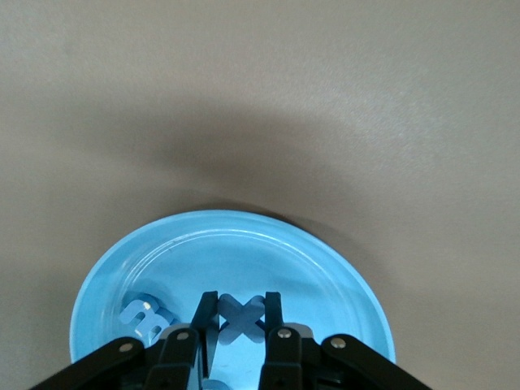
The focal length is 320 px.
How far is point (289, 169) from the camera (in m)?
0.184
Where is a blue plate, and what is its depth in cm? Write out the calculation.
Position in the image: (244, 255)
Edges: (82, 286), (368, 286)
Size in the image = 368 - 82 = 286 px
Physical size ≈ 16.5 cm
Distance = focal length · physical size / size in the image = 320 · 16.5 / 286 = 18.5 cm
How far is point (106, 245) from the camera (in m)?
0.205
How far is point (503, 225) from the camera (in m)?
0.179
